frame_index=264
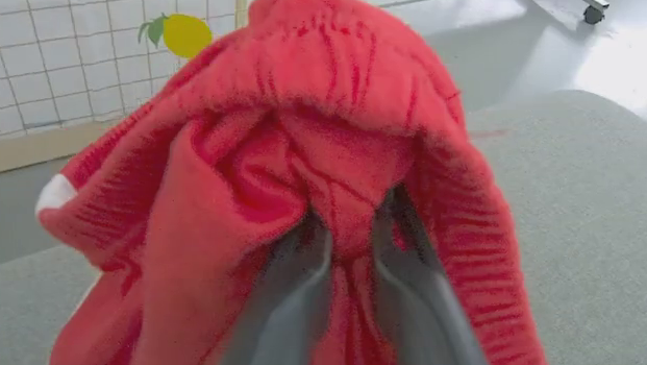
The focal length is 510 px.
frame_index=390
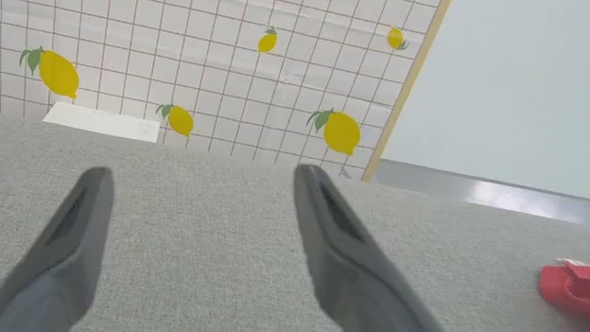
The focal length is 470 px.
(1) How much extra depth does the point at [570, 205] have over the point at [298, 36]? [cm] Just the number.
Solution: 57.7
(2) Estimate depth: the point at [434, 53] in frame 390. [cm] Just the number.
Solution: 114.0
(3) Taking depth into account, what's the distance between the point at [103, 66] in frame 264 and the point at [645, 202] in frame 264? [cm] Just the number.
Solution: 73.4
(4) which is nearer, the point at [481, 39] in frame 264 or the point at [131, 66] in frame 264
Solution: point at [131, 66] in frame 264
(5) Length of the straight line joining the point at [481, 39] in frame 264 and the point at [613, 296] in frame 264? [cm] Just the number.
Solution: 109.2
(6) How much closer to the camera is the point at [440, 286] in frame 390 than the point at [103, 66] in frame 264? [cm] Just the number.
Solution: 41.0
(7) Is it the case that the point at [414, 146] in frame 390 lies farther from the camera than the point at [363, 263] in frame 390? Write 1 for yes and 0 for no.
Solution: 1
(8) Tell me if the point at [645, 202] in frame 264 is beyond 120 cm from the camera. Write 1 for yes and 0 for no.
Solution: 0
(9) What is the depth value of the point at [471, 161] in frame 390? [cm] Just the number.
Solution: 132.2
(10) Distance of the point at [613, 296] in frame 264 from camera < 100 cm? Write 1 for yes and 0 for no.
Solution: 1
